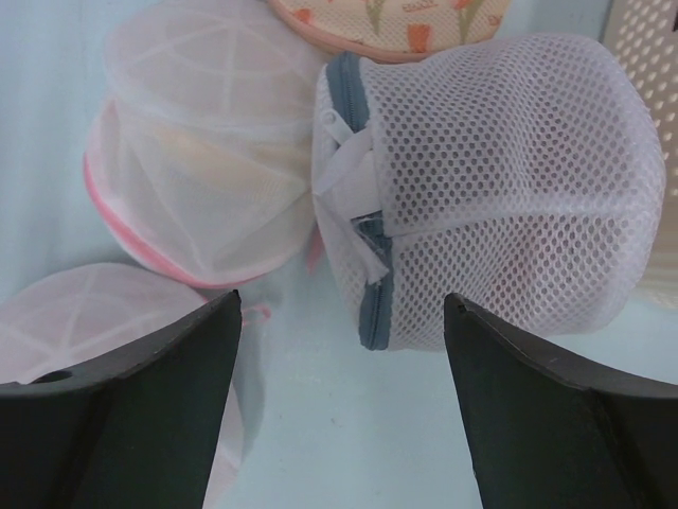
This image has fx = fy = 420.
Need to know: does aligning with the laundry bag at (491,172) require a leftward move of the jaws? nope
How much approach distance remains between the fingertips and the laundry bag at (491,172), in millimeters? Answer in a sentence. The laundry bag at (491,172) lies ahead of the gripper tips, along the gripper axis, by 53 millimeters.
